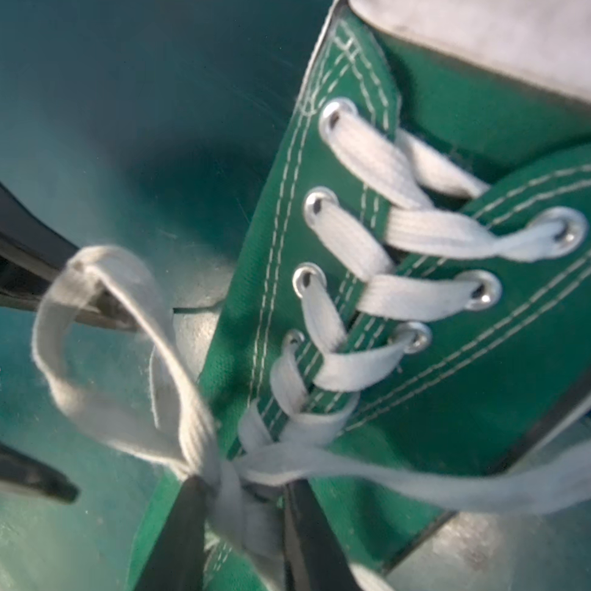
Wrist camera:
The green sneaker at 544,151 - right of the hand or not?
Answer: Yes.
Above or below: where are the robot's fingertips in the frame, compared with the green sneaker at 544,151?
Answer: Below.
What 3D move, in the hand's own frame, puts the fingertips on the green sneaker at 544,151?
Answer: Right 5.4 cm, up 7.1 cm and forward 0.9 cm.
